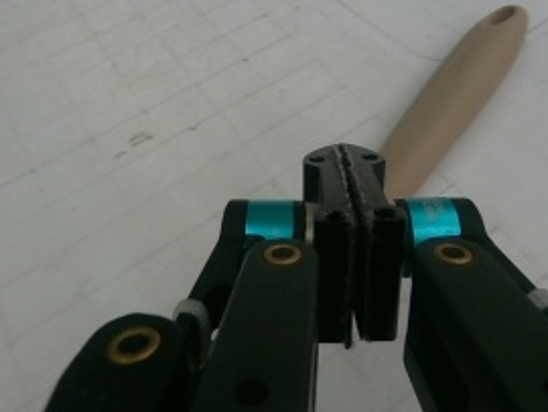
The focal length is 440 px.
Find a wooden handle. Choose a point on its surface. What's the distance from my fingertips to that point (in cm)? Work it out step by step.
Where the fingertips would meet: pixel (329, 193), depth ≈ 11.2 cm
Wooden handle: pixel (459, 88), depth ≈ 16.3 cm
Ahead = object depth - fingertip depth = 16.3 - 11.2 = 5.1 cm
Right of the fingertips ≈ 5.2 cm
Down from the fingertips ≈ -3.6 cm
Distance = sqrt(ahead^2 + right^2 + down^2) = sqrt(5.1^2 + 5.2^2 + (-3.6)^2) = 8.1 cm
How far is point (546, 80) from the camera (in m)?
0.174
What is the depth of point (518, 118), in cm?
16.4
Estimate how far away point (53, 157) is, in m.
0.168
